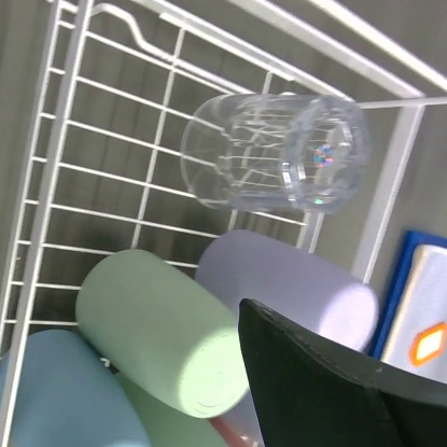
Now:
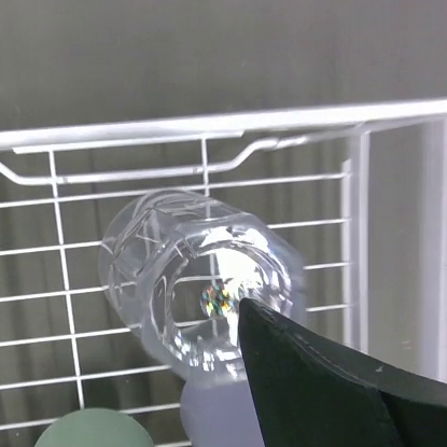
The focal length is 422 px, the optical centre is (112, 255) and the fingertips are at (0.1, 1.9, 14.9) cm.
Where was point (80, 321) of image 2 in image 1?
[157, 174]
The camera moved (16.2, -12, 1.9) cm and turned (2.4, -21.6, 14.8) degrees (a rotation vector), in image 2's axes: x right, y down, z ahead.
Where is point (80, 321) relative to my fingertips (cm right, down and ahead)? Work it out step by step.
Same point in image 1: (157, 174)
Lens distortion: small
Without the rotation = (157, 174) rotated by (-2.4, 21.6, -14.8) degrees = (307, 153)
Parallax in x = 307 - 80 = 227 px
Pixels from centre = 307 - 112 = 195 px
Depth = (focal length * move right - pixels from centre * move ahead) / parallax = (422 * 16.2 - 195 * 1.9) / 227 = (6836.4 - 370.5) / 227 = 6465.9 / 227 = 28.5 cm
Right of the camera = (x - centre x) * depth / focal length = (80 - 112) * 28.5 / 422 = -2.2 cm
Down from the camera = (y - centre y) * depth / focal length = (321 - 255) * 28.5 / 422 = 4.5 cm
Offset = (right, down, depth) - fingertips = (-2.2, 4.5, 28.5) - (0.1, 1.9, 14.9) = (-2.3, 2.6, 13.6) cm
Between the fingers? no
